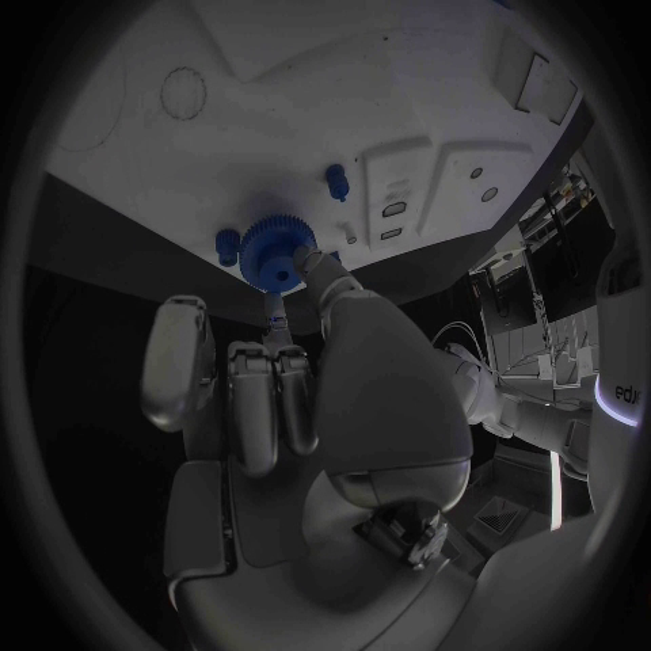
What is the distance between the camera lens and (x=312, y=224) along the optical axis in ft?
0.531

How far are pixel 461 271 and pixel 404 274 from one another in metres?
0.232

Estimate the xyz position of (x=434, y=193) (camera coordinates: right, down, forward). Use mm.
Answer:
(105, -97, 132)

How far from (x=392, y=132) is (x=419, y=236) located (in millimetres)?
140

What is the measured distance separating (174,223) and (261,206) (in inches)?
2.79

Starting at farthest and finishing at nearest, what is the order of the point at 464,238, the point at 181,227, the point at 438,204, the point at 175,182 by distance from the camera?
1. the point at 464,238
2. the point at 438,204
3. the point at 181,227
4. the point at 175,182

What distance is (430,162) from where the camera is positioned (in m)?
0.109

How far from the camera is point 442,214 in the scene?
0.544 ft

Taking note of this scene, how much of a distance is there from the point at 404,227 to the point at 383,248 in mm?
56

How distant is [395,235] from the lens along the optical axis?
19.1 centimetres

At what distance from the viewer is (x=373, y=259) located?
257mm

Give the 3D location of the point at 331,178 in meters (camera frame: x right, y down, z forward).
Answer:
(0.007, -0.080, 0.109)

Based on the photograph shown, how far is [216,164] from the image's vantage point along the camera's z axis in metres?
0.083

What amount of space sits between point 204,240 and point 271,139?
96 millimetres

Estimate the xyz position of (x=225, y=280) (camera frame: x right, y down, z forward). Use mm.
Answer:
(-121, -45, 210)

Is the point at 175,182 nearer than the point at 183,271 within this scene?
Yes

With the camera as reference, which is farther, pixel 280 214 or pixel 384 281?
pixel 384 281

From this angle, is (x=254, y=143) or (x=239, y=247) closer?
(x=254, y=143)

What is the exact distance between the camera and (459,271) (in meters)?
0.412

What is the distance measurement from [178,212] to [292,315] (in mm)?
328

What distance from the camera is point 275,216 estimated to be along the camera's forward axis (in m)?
0.131

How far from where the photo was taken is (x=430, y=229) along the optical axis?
19.2 cm

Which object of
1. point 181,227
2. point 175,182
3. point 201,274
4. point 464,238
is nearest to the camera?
point 175,182
